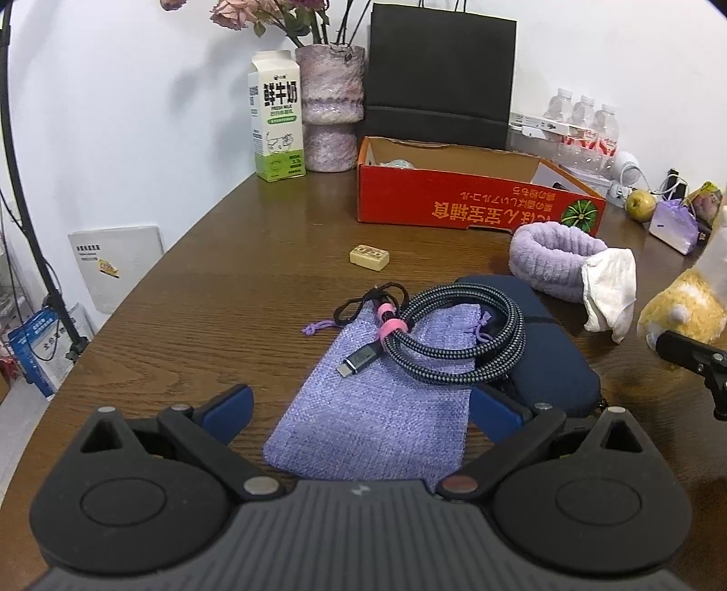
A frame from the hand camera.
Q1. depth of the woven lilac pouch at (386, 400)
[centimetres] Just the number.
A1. 18.7

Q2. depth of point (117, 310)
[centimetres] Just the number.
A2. 25.4

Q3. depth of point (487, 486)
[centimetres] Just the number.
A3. 5.8

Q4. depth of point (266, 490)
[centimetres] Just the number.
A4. 5.7

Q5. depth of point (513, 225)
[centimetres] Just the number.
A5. 37.7

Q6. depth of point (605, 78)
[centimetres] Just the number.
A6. 48.0

